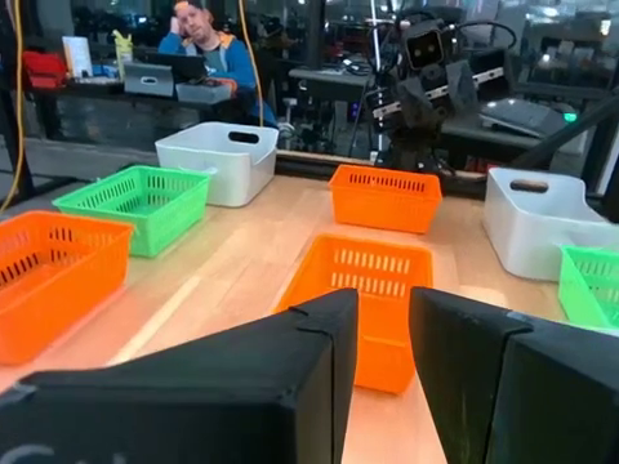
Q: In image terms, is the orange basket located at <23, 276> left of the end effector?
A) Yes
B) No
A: A)
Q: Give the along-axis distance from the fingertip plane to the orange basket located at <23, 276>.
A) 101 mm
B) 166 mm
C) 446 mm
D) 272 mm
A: D)
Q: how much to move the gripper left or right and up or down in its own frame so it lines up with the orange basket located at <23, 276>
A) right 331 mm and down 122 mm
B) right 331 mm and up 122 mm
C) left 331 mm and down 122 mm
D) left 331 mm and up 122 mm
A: C)
